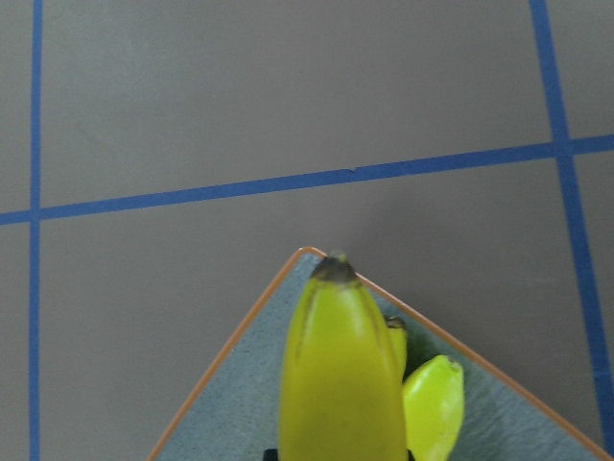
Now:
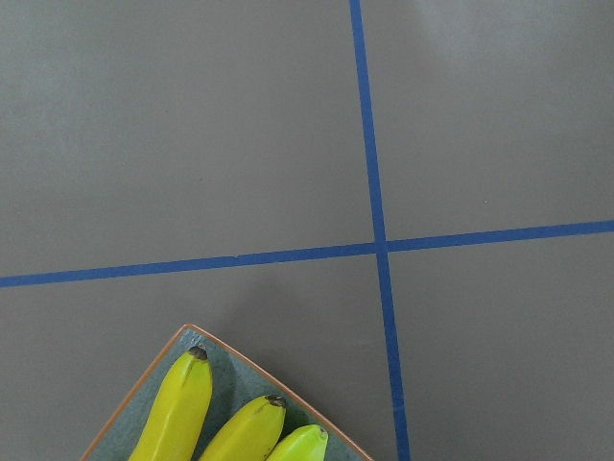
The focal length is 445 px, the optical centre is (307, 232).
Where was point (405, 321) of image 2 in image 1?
[604, 250]
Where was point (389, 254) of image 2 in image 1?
[576, 157]
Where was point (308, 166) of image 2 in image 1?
[451, 44]
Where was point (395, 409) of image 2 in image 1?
[593, 373]
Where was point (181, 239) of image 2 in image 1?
[280, 150]
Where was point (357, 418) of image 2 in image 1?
[534, 384]
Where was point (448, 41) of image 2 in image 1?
out of view
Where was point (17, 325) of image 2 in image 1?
[85, 262]
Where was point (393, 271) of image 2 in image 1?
[584, 181]
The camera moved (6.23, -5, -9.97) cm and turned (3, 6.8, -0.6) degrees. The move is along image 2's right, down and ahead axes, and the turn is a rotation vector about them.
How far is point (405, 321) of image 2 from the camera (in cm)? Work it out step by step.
Same point in image 1: (604, 250)
Lens distortion: small
With the camera's turn undone = (604, 250) rotated by (-3, -6.8, 0.6) degrees = (534, 274)
Parallax in x = 534 - 405 = 129 px
Pixels from centre = 534 - 307 = 227 px
Depth = (focal length * move right - pixels from centre * move ahead) / parallax = (445 * 6.23 - 227 * (-9.97)) / 129 = (2772.35 - (-2263.19)) / 129 = 5035.54 / 129 = 39.0 cm
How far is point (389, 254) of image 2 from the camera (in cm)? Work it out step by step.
Same point in image 1: (576, 157)
Lens distortion: small
With the camera's turn undone = (576, 157) rotated by (-3, -6.8, 0.6) degrees = (507, 187)
Parallax in x = 507 - 389 = 118 px
Pixels from centre = 507 - 307 = 200 px
Depth = (focal length * move right - pixels from centre * move ahead) / parallax = (445 * 6.23 - 200 * (-9.97)) / 118 = (2772.35 - (-1994)) / 118 = 4766.35 / 118 = 40.4 cm
